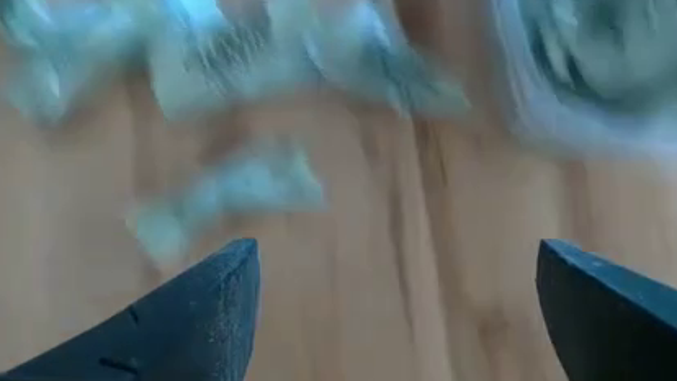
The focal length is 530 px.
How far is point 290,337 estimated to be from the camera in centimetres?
17.1

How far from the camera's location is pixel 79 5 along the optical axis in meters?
0.177

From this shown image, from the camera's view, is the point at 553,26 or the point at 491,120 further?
the point at 491,120

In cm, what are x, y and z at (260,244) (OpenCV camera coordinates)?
(-2.5, 1.8, 17.6)

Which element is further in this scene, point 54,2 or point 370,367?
point 54,2

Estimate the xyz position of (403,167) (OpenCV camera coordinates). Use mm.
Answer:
(22, -8, 182)

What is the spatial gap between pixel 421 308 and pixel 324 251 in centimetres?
3.6

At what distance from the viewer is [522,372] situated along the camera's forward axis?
0.557 feet

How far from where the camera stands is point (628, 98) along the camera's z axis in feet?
0.531

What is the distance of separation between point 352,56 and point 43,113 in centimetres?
10.0

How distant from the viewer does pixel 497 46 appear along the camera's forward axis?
0.190 meters

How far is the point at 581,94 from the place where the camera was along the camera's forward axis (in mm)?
169

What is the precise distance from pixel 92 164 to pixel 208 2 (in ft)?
0.225

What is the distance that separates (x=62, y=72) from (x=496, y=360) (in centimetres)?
16.6

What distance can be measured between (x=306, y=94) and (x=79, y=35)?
0.076 metres

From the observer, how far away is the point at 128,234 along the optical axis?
0.176m

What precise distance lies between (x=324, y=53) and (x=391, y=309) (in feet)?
0.287

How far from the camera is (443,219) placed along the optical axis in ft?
0.585

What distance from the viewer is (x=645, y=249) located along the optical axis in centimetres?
17.8

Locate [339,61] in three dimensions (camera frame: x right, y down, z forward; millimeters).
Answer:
(0, -44, 177)
